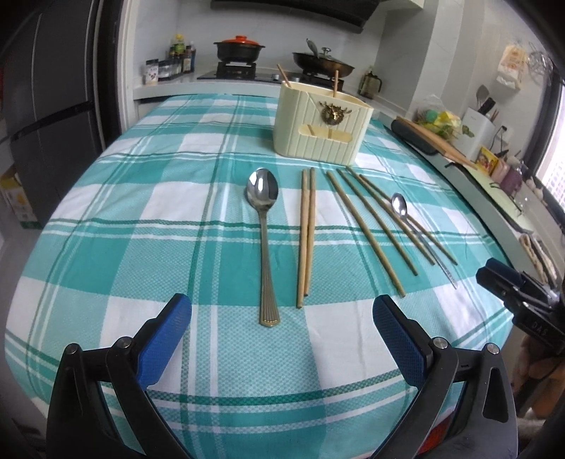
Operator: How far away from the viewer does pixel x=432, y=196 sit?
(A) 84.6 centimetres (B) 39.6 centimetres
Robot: (B)
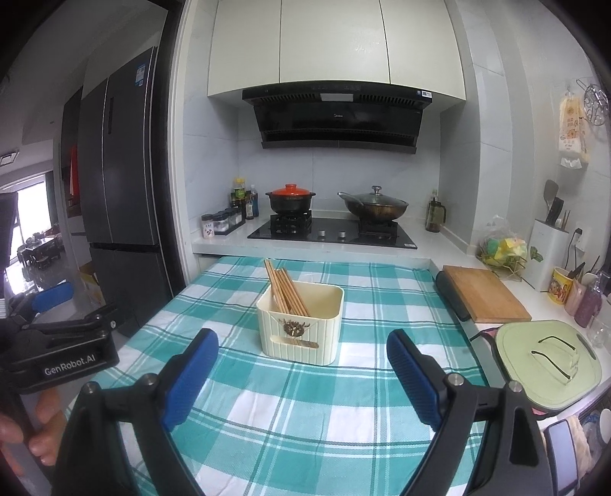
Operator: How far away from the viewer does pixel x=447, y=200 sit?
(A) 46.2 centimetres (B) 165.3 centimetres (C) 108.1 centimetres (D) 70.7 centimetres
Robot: (C)
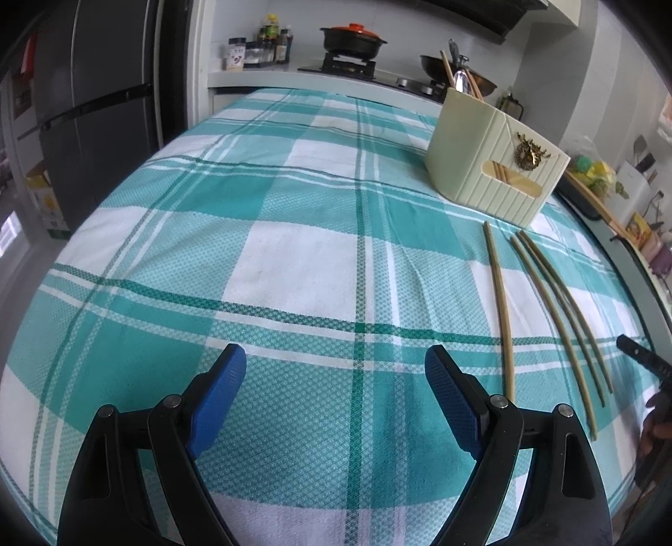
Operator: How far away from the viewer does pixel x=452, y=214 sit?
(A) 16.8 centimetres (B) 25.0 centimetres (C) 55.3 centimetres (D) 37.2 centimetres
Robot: (B)
